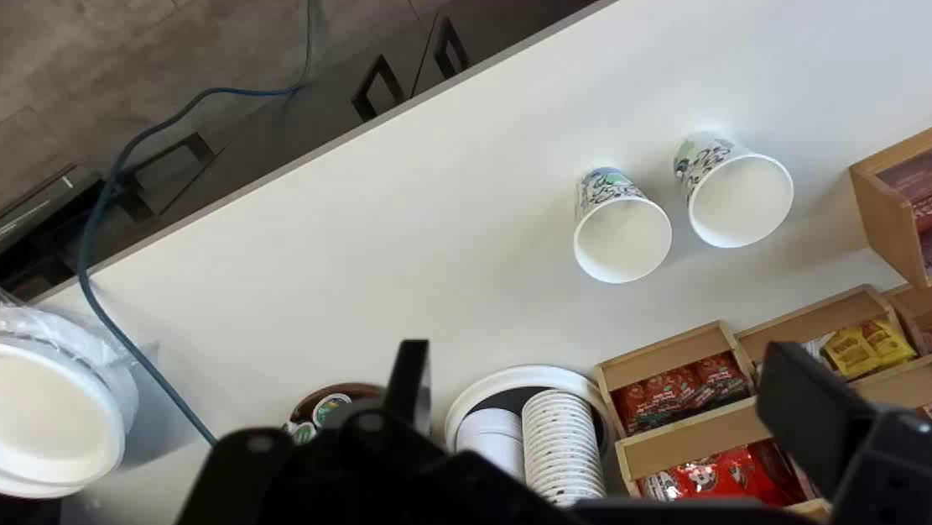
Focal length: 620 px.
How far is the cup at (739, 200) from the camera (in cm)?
56.4
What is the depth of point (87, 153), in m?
1.563
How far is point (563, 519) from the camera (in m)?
0.084
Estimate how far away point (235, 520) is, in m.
0.090
